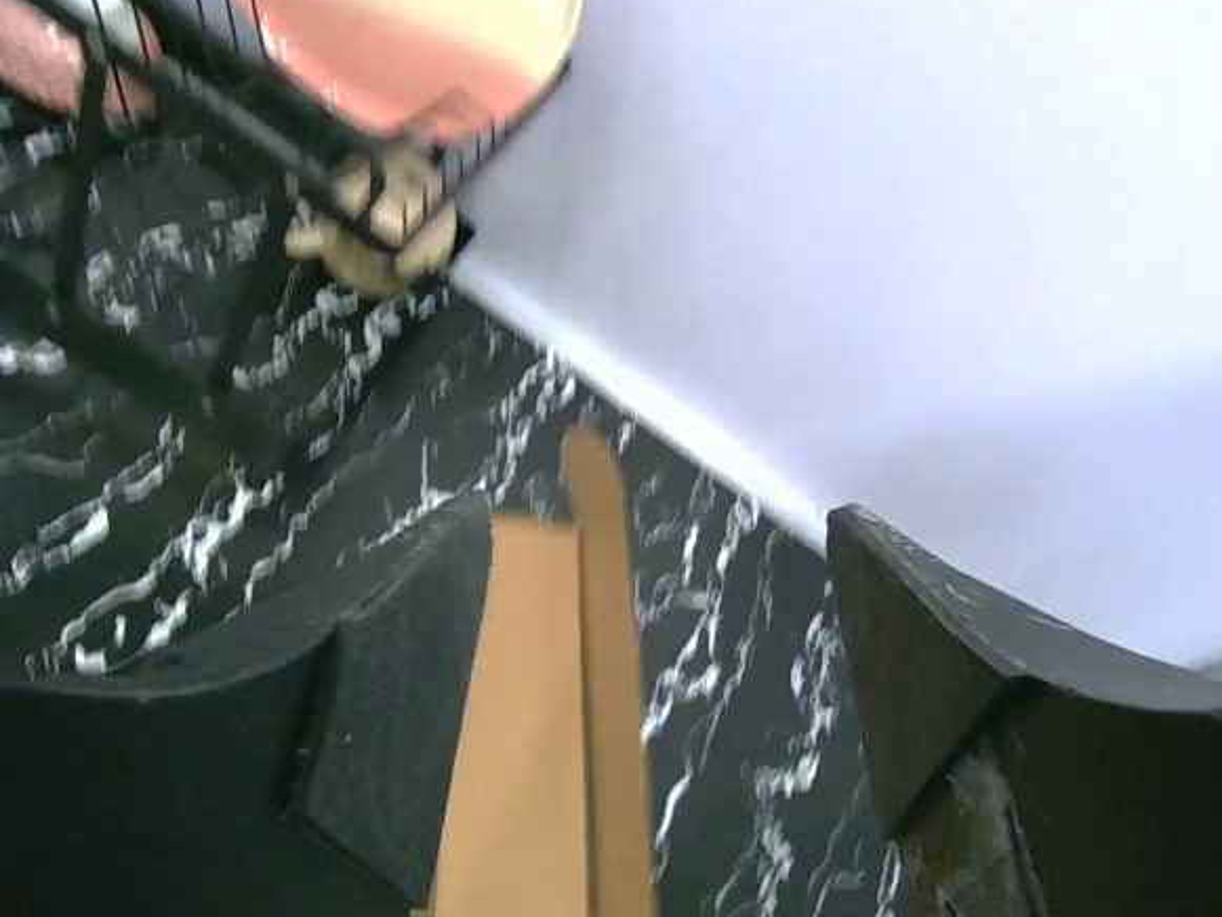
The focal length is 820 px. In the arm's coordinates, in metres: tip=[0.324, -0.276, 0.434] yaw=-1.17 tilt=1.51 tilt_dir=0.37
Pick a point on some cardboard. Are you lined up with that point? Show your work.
Cardboard: pixel (550, 800)
Spot straight below the gripper: (283, 850)
Offset right in the image ≈ 0.077 m
Offset up in the image ≈ 0.003 m
Image right, in the arm's axes = (cos(yaw), sin(yaw)) = (cos(-1.17), sin(-1.17)) = (0.390, -0.921)
Image up, in the arm's axes = (-sin(yaw), cos(yaw)) = (0.921, 0.390)
Move = offset right · image right + offset up · image up = 0.077 · (0.390, -0.921) + 0.003 · (0.921, 0.390) = (0.033, -0.070) m
Target = tip + move = (0.324, -0.276) + (0.033, -0.070) = (0.357, -0.346) m
Length of the move = √(0.033² + (-0.070)²) = 0.077 m
Lined up (within 0.02 m)? 0.077 ≥ 0.02, so no
